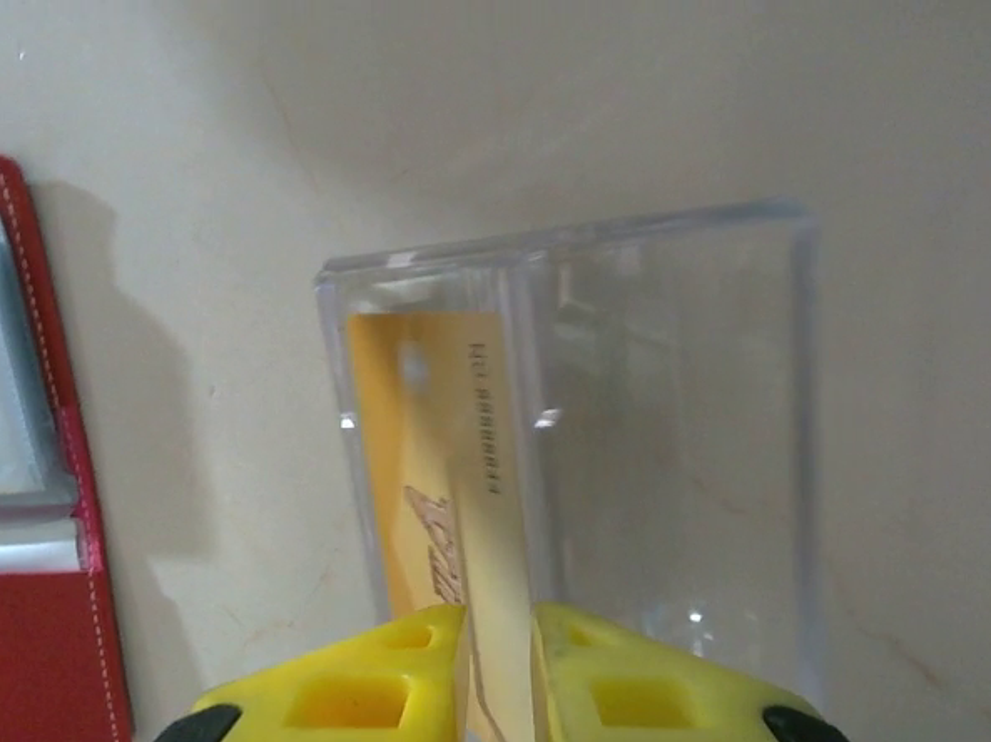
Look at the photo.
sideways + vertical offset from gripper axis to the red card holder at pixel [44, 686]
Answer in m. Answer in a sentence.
To center the red card holder at pixel [44, 686] on the tool axis, the gripper moves 0.12 meters to the left and 0.07 meters down.

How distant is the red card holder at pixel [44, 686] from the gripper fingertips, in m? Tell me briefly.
Around 0.15 meters to the red card holder at pixel [44, 686].

